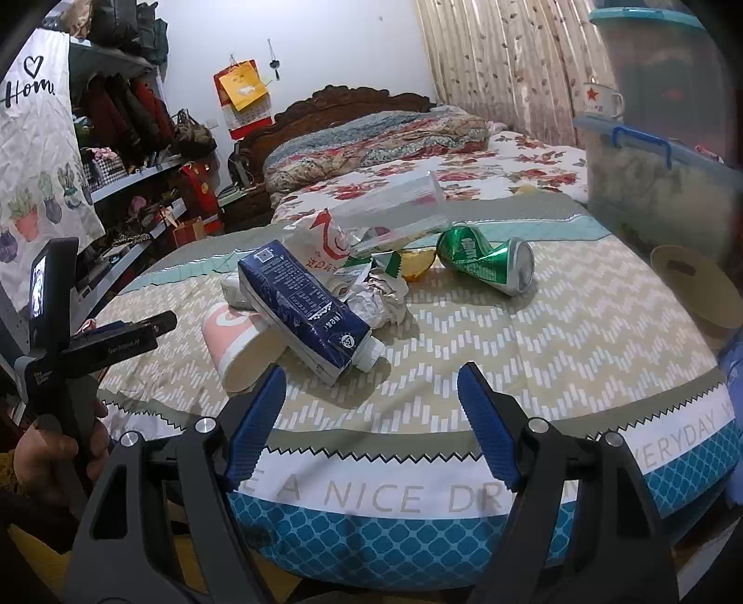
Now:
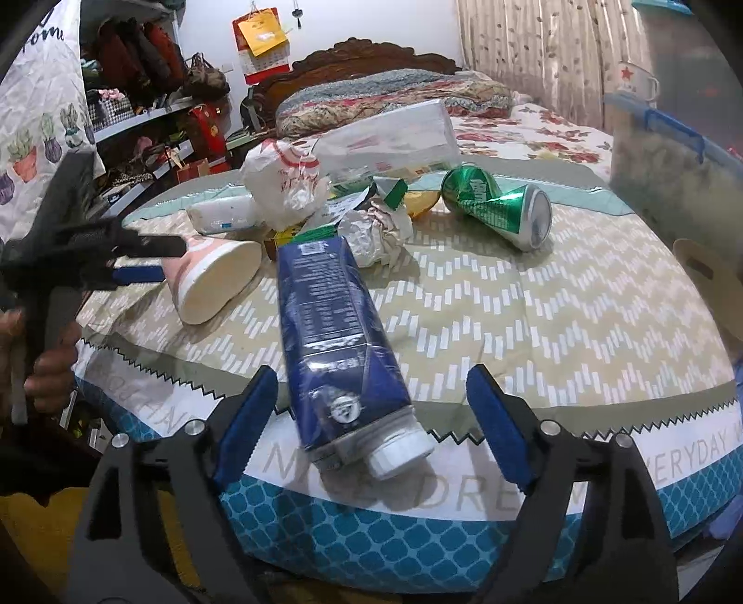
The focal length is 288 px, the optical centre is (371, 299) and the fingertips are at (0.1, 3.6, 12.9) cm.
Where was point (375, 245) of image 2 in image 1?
[379, 308]
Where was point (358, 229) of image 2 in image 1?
[363, 298]
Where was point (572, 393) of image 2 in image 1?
[563, 409]
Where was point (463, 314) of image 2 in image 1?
[467, 359]
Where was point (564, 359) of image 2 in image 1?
[554, 383]
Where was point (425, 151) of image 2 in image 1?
[422, 222]
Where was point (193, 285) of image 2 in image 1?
[233, 360]
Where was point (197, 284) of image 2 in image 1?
[237, 359]
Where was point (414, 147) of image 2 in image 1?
[411, 218]
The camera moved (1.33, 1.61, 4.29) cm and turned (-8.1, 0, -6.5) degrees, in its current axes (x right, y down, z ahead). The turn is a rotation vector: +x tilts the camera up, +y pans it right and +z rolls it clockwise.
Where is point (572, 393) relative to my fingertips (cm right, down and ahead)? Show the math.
Match in image 1: (563, 409)
Lens distortion: large, but it mostly cancels out here
Without the rotation = (563, 409) rotated by (8.1, 0, 6.5) degrees = (543, 384)
Shift in x = 543 - 572 = -29 px
Pixels from centre = 543 - 371 = 172 px
Depth = (focal length × move right - pixels from centre × move ahead) / shift = (288 × 1.33 - 172 × 4.29) / (-29) = (383.04 - 737.88) / (-29) = -354.84 / (-29) = 12.2 cm
Right of the camera ≈ 10.9 cm
Down from the camera ≈ 5.1 cm
From the fingertips = (right, down, depth) - fingertips = (10.9, 5.1, 12.2) - (0.1, 3.6, 12.9) = (10.8, 1.5, -0.7) cm
Between the fingers? no
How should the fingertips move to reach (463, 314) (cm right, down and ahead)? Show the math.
Match in image 1: (467, 359)
Lens distortion: too large to triangulate
Depth by eye ≈ 18.5 cm
Right of the camera ≈ 6.1 cm
Down from the camera ≈ 1.0 cm
From the fingertips = (right, down, depth) - fingertips = (6.1, 1.0, 18.5) - (0.1, 3.6, 12.9) = (6.0, -2.6, 5.6) cm
Between the fingers? no
